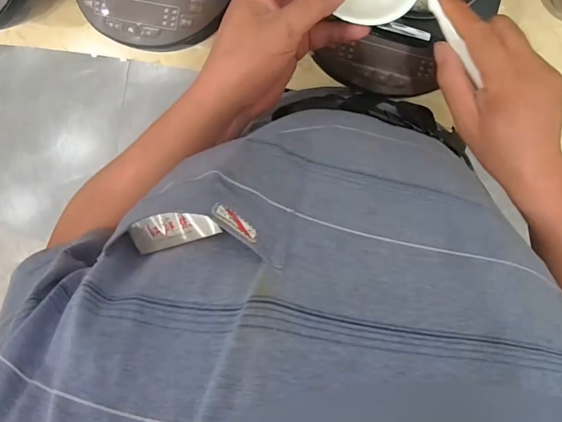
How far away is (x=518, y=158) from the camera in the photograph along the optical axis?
0.28 m

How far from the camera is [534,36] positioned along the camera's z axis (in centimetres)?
52.3

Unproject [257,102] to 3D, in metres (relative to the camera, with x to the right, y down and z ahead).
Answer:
(-0.019, -0.085, 0.324)

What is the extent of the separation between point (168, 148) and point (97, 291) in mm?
147

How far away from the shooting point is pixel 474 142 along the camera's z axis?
0.968 feet

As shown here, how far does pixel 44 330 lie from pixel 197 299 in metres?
0.09

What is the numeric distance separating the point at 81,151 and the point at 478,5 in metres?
1.42

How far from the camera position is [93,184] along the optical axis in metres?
0.35

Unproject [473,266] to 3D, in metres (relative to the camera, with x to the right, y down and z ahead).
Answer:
(0.110, 0.033, 0.222)

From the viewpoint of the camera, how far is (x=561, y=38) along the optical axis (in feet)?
1.67

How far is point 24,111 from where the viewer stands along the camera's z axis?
4.432ft

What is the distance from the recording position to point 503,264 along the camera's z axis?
226 mm

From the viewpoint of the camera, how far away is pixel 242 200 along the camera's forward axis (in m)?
0.22

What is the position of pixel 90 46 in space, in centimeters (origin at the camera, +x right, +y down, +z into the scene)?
(-28.8, -23.8, 54.4)

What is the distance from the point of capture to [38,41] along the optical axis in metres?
0.54
